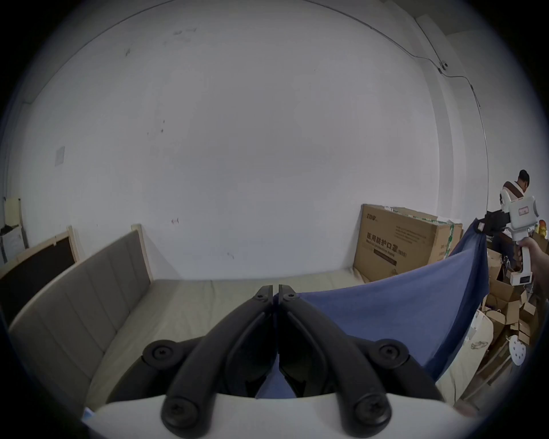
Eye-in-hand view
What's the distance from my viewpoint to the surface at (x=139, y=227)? around 78.1cm
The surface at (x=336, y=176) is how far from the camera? around 99.9cm
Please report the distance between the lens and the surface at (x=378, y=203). around 112.8cm
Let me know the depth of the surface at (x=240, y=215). around 92.8cm
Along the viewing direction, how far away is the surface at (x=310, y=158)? around 93.8cm
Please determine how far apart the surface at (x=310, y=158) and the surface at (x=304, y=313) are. around 98.5cm
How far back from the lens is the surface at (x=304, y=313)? around 7.4cm
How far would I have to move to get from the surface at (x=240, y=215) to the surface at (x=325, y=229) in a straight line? around 56.3cm
